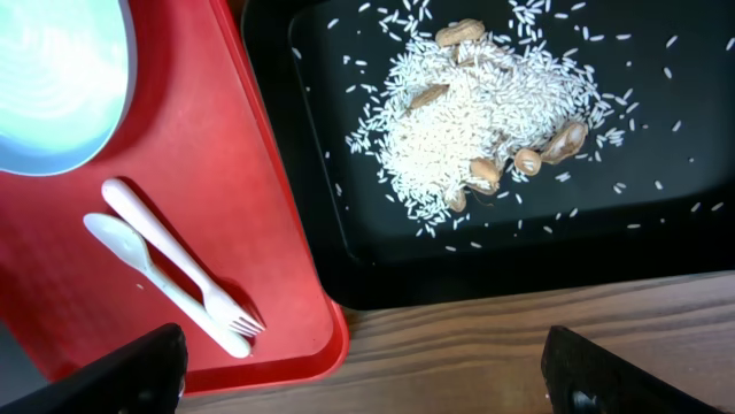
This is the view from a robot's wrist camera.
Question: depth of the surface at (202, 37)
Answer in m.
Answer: About 0.220 metres.

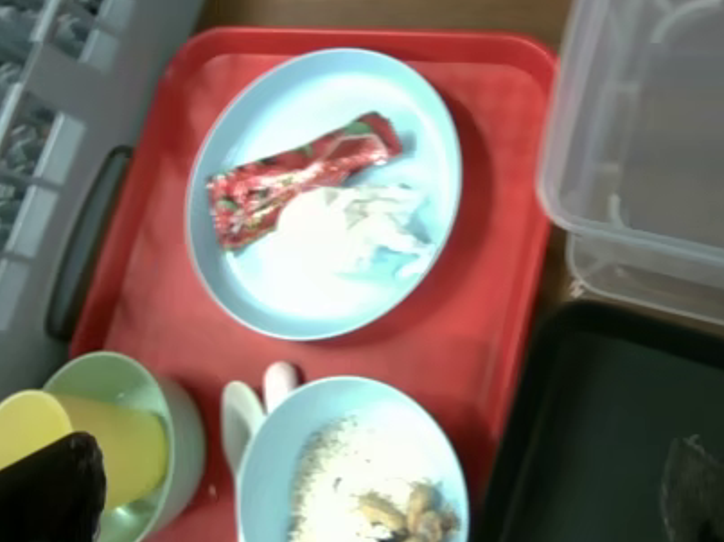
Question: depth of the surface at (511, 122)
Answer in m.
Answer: About 0.330 metres.

